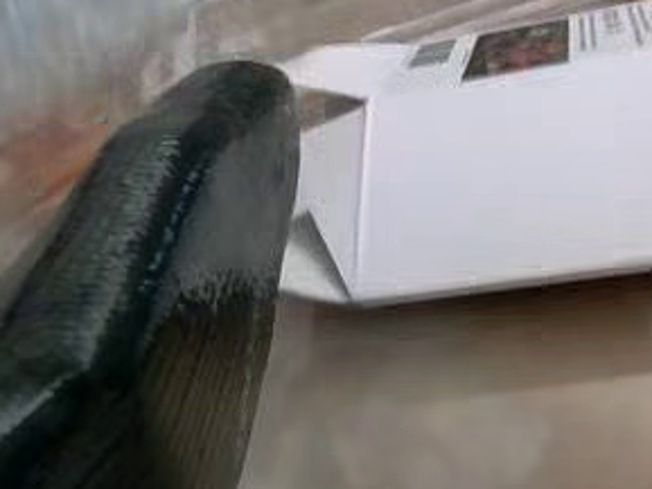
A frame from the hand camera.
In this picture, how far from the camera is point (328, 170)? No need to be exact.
21 cm.
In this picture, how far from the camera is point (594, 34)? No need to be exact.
22 cm.
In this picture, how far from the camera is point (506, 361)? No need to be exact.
19 cm.
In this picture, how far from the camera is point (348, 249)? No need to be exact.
19 cm.
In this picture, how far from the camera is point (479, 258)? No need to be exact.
17 cm.
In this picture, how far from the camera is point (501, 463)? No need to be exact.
17 cm.
